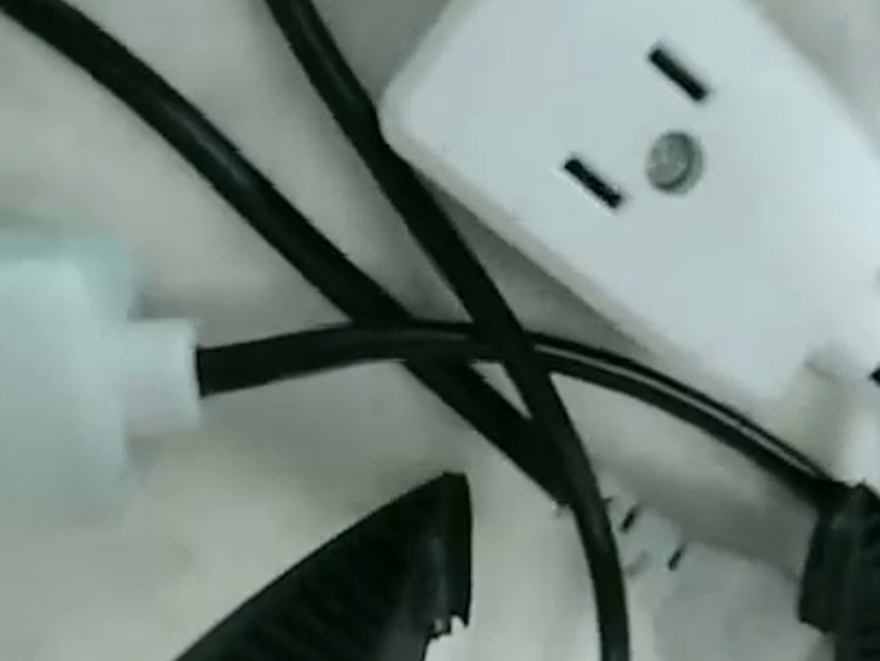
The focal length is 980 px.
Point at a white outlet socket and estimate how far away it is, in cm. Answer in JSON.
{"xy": [655, 154], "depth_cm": 9.2}
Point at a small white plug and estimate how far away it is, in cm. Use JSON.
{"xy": [727, 642], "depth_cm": 12.4}
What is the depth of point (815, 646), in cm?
12.3
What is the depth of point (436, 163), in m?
0.089
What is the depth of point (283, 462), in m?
0.116
